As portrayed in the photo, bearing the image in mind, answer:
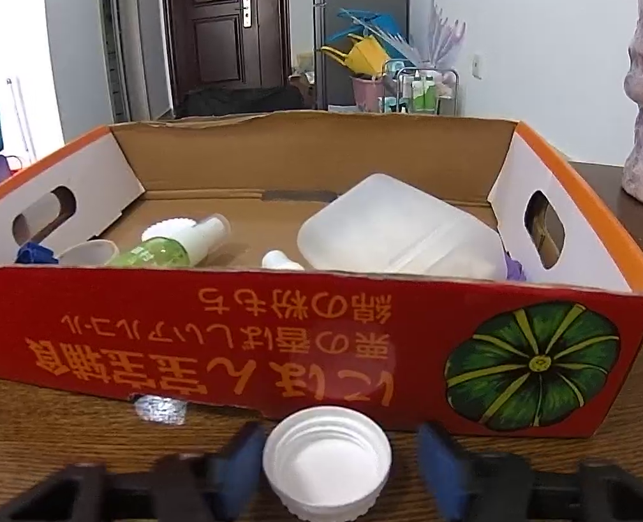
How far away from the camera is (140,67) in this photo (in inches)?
141.02

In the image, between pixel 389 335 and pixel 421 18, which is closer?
pixel 389 335

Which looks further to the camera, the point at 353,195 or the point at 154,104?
the point at 154,104

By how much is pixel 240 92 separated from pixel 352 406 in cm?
158.9

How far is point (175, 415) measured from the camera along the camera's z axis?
180 millimetres

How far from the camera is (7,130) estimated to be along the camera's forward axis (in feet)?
7.481

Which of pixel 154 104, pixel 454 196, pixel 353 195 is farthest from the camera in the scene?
pixel 154 104

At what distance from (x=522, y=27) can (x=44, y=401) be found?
146.4 cm

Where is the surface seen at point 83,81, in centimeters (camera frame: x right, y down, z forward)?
(-150.9, -118.5, 260.9)

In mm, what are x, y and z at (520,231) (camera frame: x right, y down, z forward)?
(119, -20, 268)

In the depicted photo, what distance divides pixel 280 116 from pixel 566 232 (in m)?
0.222

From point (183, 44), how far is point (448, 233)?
15.456ft

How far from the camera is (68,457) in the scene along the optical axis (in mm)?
160

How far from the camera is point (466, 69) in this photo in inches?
67.26

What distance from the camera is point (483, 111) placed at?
1.584m

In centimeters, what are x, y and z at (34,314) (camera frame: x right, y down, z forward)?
(-11.5, 1.8, 16.3)

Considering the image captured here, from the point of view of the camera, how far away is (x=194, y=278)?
0.141 meters

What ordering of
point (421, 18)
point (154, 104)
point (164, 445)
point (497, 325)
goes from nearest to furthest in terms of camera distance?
point (497, 325) → point (164, 445) → point (421, 18) → point (154, 104)

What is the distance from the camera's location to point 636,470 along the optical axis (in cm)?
14.1

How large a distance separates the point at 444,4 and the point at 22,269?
2.214 meters

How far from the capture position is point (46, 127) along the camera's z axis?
232.2cm

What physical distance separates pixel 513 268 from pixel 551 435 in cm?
10.2

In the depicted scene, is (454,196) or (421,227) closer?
(421,227)
